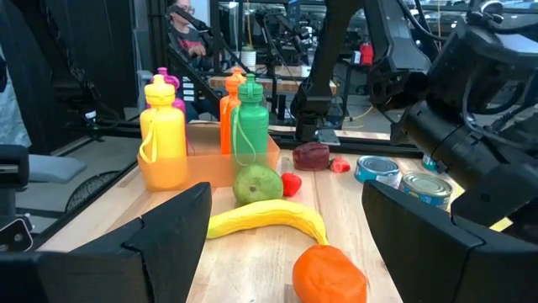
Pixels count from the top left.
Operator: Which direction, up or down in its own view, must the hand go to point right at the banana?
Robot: down
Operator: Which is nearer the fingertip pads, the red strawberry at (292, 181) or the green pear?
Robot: the green pear
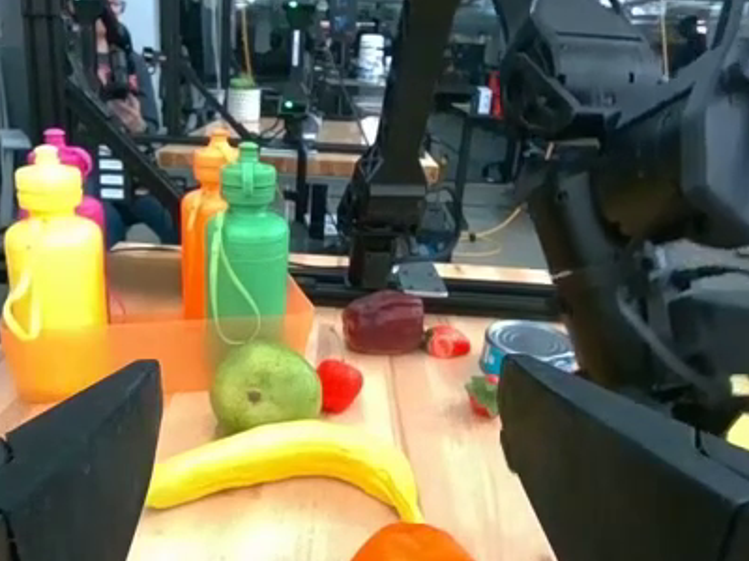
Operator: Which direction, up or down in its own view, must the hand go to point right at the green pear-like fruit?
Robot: down
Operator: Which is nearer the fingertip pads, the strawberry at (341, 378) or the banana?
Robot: the banana
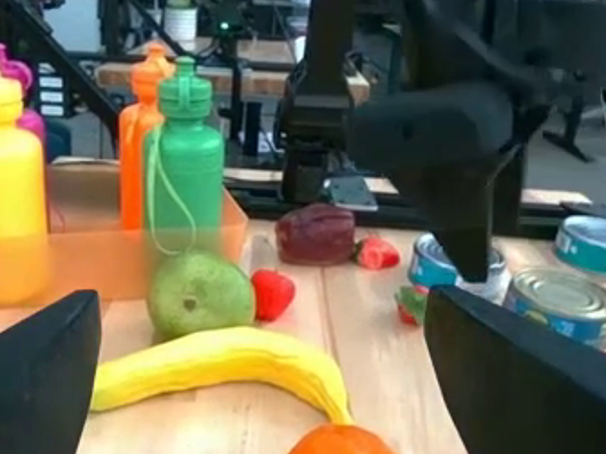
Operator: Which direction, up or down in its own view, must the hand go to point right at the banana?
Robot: down
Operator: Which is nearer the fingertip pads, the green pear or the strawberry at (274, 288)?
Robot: the green pear
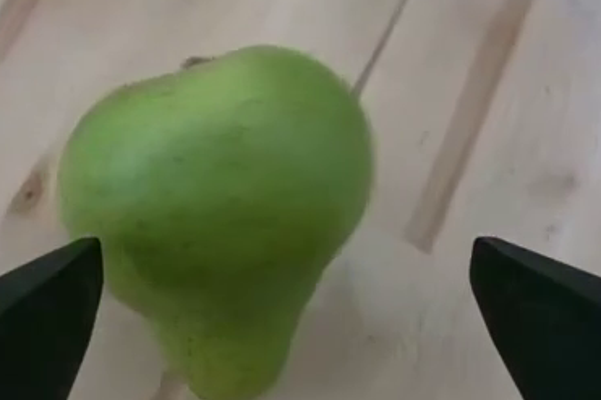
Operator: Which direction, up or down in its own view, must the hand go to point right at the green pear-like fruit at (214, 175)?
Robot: up
